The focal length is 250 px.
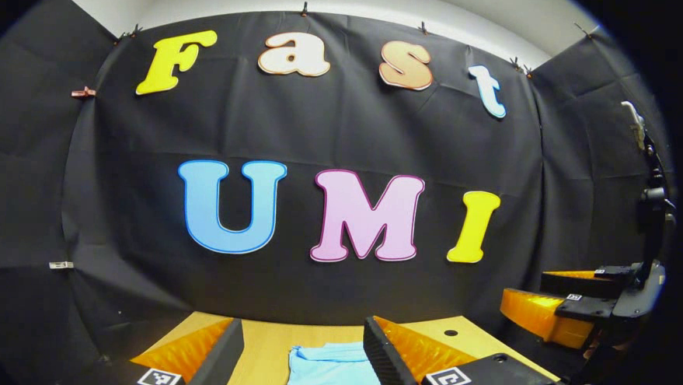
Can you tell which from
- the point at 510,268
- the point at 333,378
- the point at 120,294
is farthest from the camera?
the point at 510,268

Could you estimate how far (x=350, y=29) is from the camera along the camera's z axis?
76.1cm

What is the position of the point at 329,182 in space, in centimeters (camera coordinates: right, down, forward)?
(-3.6, -3.4, 73.4)

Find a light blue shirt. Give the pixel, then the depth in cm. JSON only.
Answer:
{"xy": [330, 370], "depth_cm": 50.2}

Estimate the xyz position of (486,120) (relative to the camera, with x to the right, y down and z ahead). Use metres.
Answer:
(0.574, -0.322, 0.820)

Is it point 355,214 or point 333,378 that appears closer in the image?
point 333,378

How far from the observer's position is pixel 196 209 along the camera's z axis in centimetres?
65.3

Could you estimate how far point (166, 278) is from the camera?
2.160 feet

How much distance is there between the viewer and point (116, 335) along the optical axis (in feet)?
1.532

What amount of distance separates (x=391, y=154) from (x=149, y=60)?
1009mm

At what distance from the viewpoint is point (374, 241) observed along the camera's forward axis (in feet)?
2.503

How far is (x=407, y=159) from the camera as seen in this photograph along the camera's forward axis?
2.538ft

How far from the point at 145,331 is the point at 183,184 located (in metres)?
0.679

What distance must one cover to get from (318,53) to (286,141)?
1.245ft

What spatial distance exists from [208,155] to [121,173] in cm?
36.7

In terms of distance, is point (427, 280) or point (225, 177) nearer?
point (225, 177)

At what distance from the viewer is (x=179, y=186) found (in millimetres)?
644

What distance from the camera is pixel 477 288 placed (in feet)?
2.777
